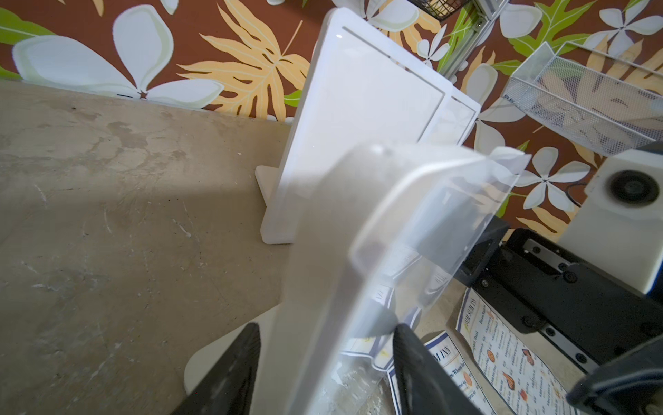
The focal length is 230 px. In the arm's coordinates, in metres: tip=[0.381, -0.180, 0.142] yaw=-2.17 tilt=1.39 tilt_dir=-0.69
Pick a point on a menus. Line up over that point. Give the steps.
Menus: at (521, 378)
Where the gripper would land: (249, 413)
Offset right in the image ≈ 0.376 m
Offset up in the image ≈ 0.070 m
Image right, in the arm's axes = (cos(yaw), sin(yaw)) = (cos(-2.17), sin(-2.17)) = (-0.564, -0.826)
Image up, in the arm's axes = (-sin(yaw), cos(yaw)) = (0.826, -0.564)
Move = offset right × image right + offset up × image up = 0.376 × (-0.564, -0.826) + 0.070 × (0.826, -0.564) = (-0.154, -0.350) m
New position = tip + move = (0.381, -0.180) + (-0.154, -0.350) = (0.227, -0.530) m
Distance to move = √((-0.154)² + (-0.350)²) = 0.382 m
Lined up before the move (within 0.02 m)? 0.382 ≥ 0.02, so no
